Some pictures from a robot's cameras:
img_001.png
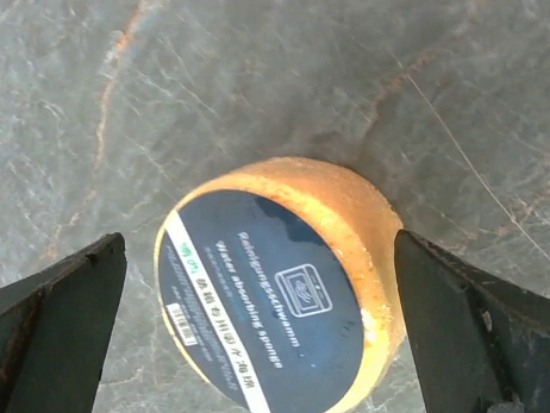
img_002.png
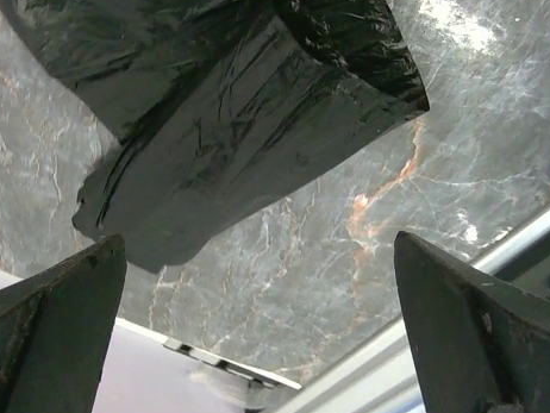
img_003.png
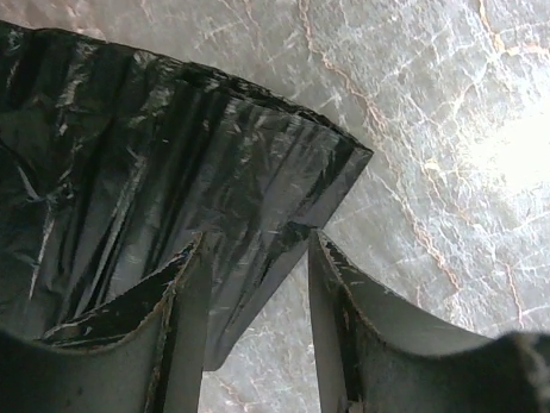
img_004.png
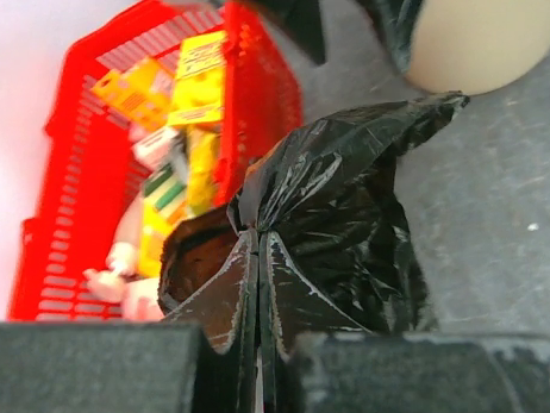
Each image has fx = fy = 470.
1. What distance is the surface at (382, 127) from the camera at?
19 cm
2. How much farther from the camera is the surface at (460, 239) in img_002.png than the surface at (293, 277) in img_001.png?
5 cm
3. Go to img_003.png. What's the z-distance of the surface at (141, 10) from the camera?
17 cm
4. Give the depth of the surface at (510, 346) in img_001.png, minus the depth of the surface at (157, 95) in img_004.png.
-60 cm
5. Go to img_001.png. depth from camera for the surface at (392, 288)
16 cm
